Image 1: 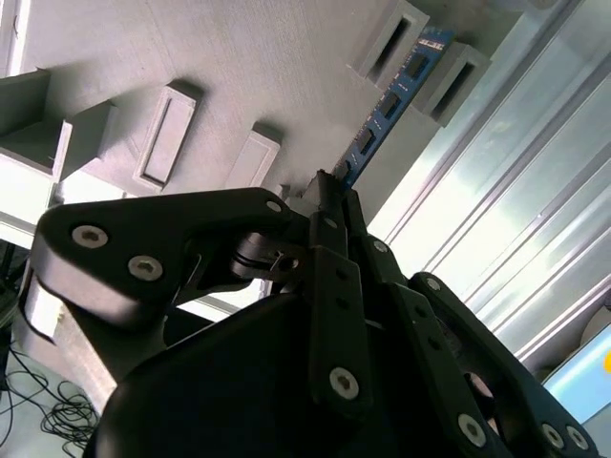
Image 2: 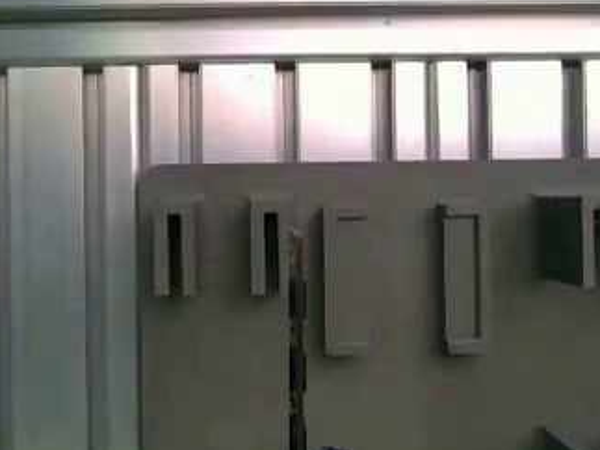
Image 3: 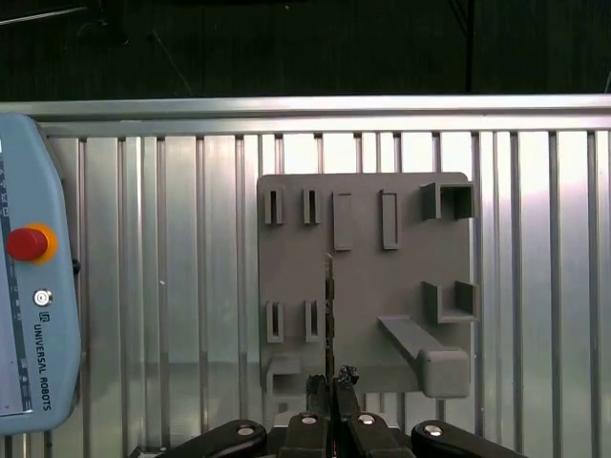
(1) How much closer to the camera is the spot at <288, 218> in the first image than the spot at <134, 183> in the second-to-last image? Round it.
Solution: 7 inches
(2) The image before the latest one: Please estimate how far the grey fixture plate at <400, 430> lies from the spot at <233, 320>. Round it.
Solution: approx. 3 inches
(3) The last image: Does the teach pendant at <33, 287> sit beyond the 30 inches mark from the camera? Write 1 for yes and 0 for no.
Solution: 0
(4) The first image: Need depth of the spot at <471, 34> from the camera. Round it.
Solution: approx. 7 inches
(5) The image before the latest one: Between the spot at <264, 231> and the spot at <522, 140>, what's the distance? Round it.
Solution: approx. 4 inches
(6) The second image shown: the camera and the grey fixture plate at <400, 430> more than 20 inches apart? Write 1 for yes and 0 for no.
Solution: 0
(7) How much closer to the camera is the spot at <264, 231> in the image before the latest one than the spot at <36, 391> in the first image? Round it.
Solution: 45 inches
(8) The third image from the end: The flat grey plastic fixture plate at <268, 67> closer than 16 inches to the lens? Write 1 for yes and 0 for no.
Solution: 1
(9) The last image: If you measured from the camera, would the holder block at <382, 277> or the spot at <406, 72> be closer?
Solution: the holder block at <382, 277>
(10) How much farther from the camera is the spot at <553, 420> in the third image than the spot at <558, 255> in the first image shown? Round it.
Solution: 5 inches
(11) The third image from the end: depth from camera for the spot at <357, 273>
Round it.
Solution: approx. 4 inches
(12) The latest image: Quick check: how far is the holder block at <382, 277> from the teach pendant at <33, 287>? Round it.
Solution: approx. 13 inches
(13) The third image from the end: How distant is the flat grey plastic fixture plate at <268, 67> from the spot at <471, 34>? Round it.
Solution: approx. 4 inches
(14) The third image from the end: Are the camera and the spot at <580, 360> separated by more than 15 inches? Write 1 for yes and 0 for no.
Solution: 0
